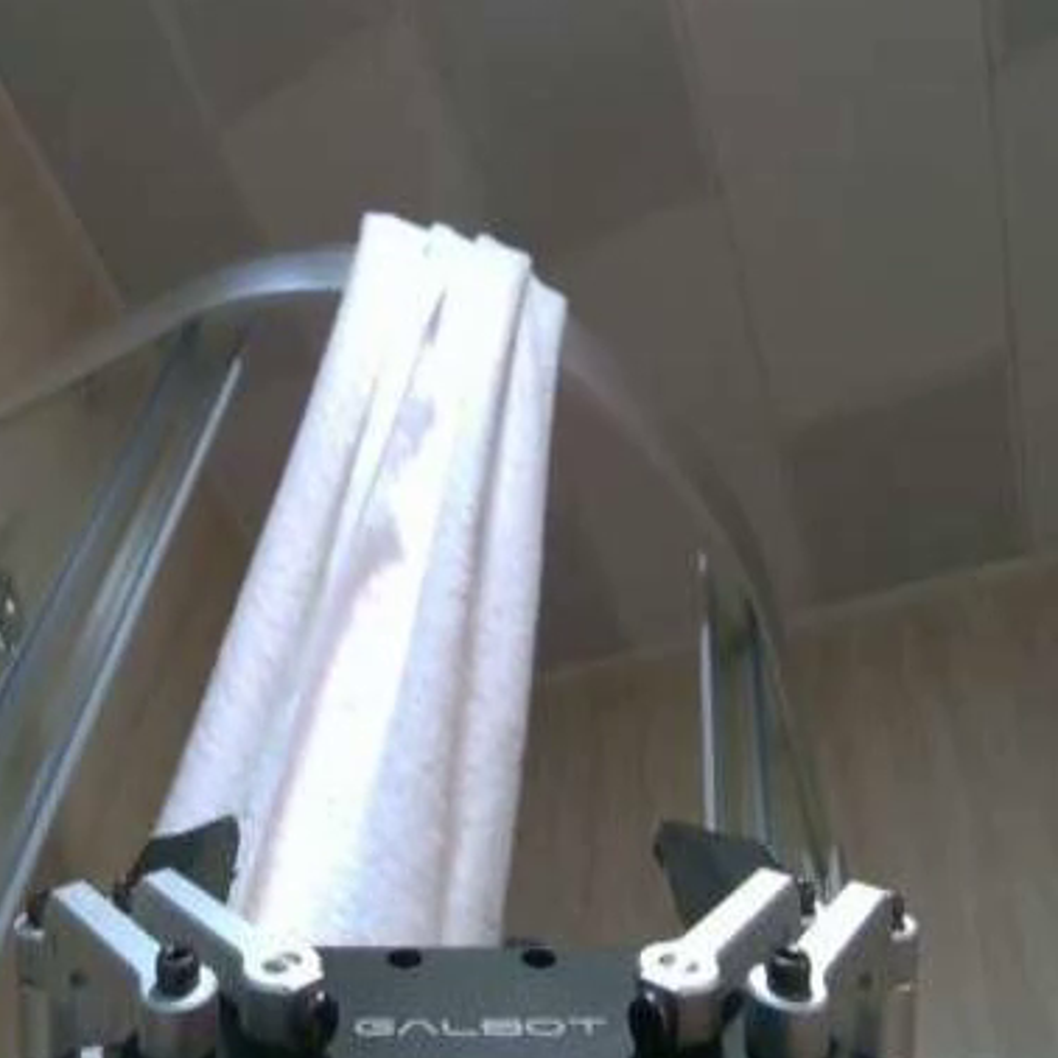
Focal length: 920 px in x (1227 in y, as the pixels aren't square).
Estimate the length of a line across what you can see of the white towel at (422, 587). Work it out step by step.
Physical span: about 19.8 cm
Edge pixels: (254, 567), (537, 602)
Span in pixels = sqrt((537 - 254)^2 + (602 - 567)^2) = 285 px
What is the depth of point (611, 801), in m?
1.458
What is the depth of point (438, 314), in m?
0.772
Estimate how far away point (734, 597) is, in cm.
100.5
